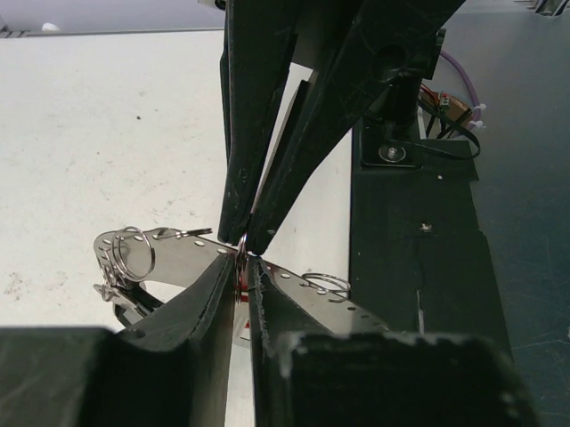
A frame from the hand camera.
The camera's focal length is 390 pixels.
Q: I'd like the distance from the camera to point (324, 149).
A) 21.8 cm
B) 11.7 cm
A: B
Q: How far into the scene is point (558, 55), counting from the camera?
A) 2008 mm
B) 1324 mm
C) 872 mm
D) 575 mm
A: D
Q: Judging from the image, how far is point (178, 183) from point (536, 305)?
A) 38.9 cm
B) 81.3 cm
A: A
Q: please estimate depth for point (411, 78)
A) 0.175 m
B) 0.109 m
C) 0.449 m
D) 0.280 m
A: C
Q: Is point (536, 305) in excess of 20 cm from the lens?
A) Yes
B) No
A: A
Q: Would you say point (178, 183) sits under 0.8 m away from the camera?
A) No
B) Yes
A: B
